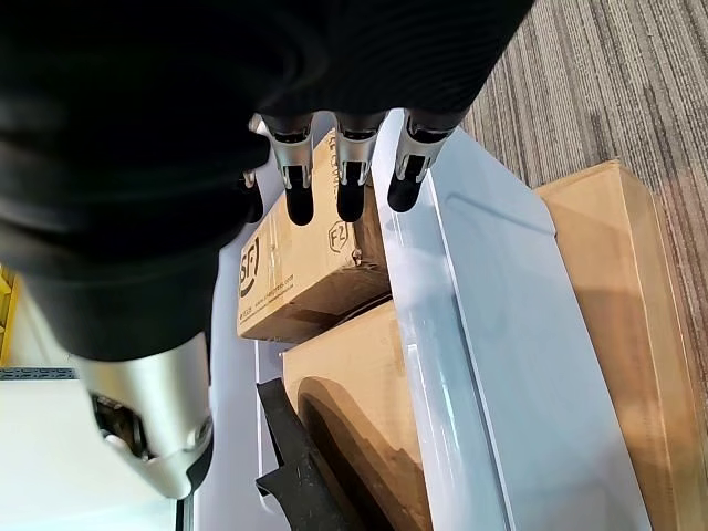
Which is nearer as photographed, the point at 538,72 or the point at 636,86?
the point at 636,86

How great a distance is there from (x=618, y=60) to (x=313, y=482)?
0.69 m

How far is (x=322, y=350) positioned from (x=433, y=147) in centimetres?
29.0

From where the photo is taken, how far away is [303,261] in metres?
0.35

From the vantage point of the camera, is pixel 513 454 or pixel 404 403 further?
pixel 404 403

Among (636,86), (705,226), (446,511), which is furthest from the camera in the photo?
(636,86)

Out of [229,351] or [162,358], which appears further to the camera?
[229,351]

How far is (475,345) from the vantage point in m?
0.16

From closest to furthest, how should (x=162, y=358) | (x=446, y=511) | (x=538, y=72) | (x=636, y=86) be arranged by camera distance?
(x=162, y=358)
(x=446, y=511)
(x=636, y=86)
(x=538, y=72)

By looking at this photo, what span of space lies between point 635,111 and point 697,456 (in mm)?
449

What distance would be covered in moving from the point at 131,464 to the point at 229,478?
0.46 meters

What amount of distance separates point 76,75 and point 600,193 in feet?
1.52

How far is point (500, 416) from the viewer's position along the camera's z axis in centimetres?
21.5

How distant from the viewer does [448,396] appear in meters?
0.15

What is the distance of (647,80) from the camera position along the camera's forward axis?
0.48 meters

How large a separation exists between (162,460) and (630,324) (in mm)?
423

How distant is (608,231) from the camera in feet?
1.20

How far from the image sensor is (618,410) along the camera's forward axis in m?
0.34

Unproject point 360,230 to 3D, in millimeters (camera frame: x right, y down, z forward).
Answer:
(19, -43, 291)

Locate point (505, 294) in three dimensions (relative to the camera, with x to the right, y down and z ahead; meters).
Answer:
(0.130, 0.010, 0.272)

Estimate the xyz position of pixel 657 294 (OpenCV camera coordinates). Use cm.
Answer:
(33.0, 1.3, 35.9)

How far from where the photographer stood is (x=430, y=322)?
15.9cm

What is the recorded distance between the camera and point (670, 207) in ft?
1.49
